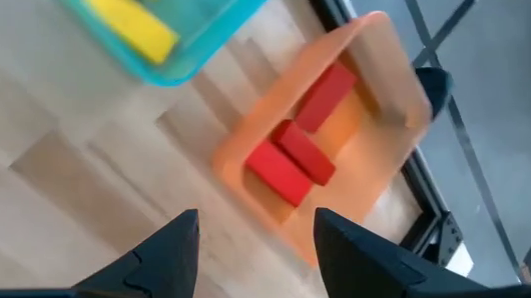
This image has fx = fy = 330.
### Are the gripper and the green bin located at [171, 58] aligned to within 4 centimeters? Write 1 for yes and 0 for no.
0

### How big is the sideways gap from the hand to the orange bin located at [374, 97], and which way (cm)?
Right: 13.7 centimeters

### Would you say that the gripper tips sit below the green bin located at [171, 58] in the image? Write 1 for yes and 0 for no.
1

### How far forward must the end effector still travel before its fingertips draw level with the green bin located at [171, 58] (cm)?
15.9 centimeters

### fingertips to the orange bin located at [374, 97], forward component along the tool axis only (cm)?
24.4 centimeters

